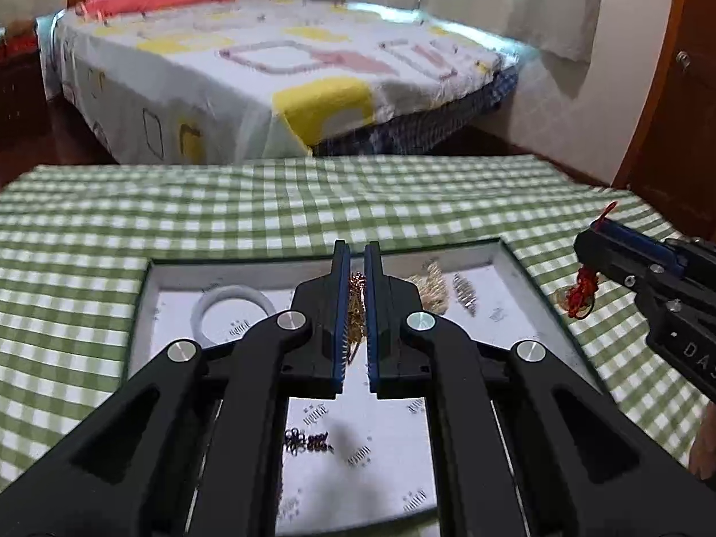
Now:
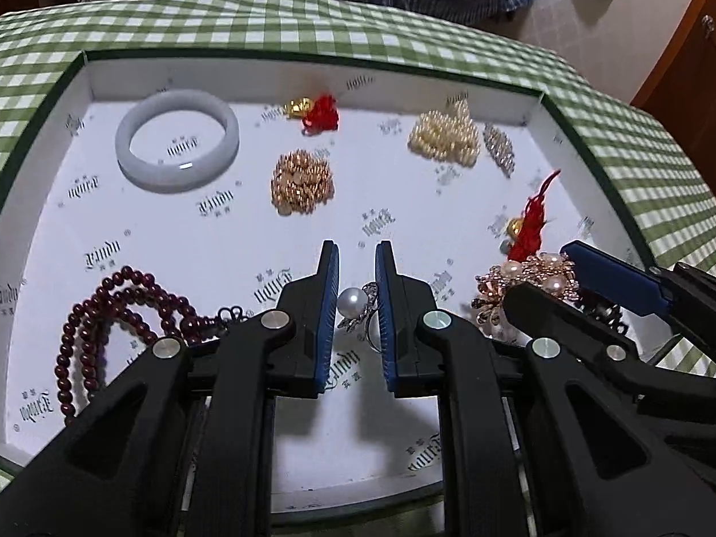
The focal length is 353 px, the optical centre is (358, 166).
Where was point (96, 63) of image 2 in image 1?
[160, 266]
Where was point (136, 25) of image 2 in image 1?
[173, 212]
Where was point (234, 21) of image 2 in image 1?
[253, 206]
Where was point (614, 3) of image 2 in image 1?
[591, 70]
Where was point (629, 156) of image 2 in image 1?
hidden
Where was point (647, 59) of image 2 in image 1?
[631, 114]
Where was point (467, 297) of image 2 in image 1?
hidden
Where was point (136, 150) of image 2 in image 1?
[206, 332]
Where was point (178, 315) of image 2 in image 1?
hidden
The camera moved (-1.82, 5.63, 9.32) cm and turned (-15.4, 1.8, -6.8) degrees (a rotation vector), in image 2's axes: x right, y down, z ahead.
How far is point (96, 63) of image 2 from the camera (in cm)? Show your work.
Match in image 1: (160, 266)
Lens distortion: too large to triangulate
Estimated depth: about 16.2 cm
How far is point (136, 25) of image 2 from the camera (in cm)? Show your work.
Match in image 1: (173, 212)
Lens distortion: too large to triangulate
Estimated depth: about 24.8 cm
